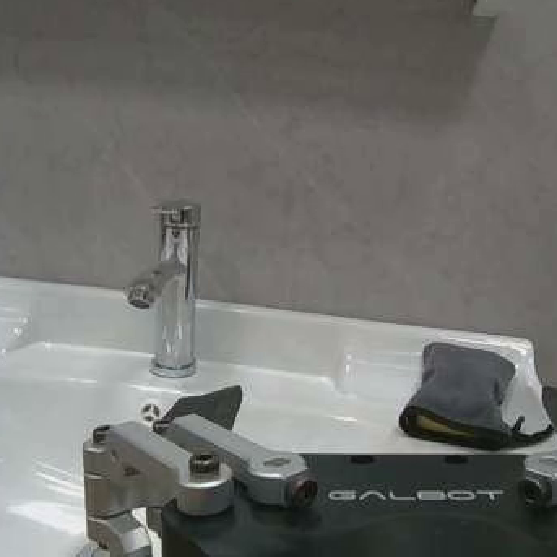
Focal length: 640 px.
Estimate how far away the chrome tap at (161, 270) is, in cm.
71.6
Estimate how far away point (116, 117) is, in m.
0.74
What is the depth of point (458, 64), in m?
0.72
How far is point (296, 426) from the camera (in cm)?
63.7
